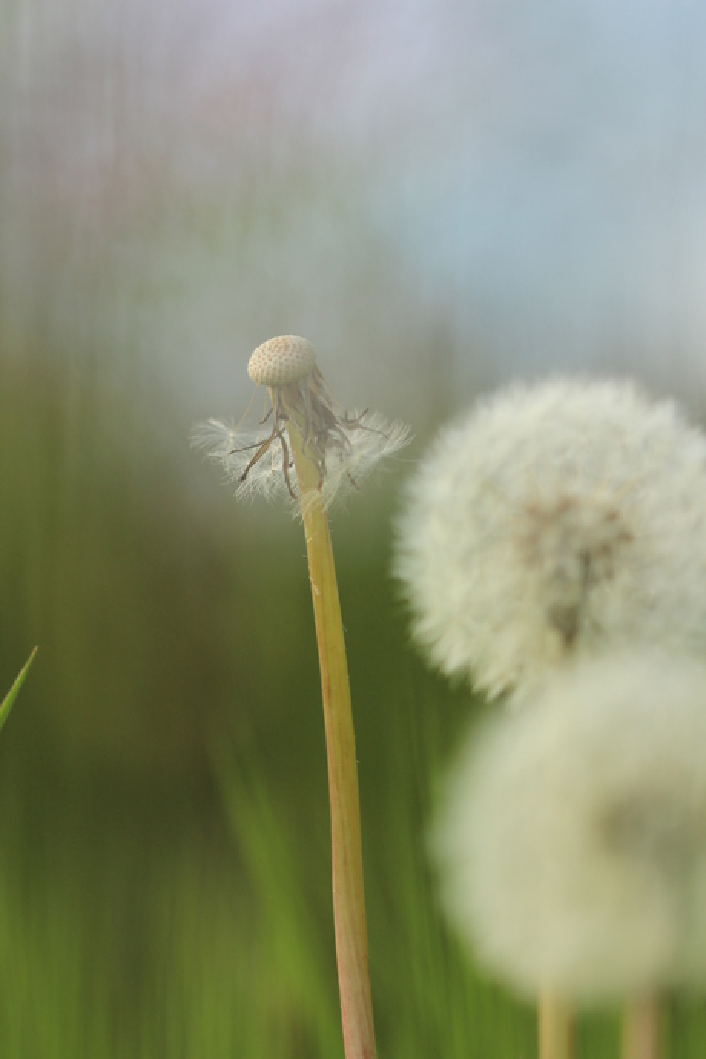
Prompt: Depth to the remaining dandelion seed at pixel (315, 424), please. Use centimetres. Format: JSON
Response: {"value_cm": 17.0}

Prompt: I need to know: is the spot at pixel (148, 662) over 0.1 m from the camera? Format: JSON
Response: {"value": true}

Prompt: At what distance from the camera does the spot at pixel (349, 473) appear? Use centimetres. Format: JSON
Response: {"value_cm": 17.7}

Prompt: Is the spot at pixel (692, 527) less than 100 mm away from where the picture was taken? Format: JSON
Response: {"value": false}

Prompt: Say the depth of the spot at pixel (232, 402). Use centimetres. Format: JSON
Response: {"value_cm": 19.0}

